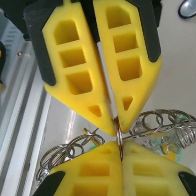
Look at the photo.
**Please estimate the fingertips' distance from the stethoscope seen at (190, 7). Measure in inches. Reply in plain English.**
That's about 12.5 inches.

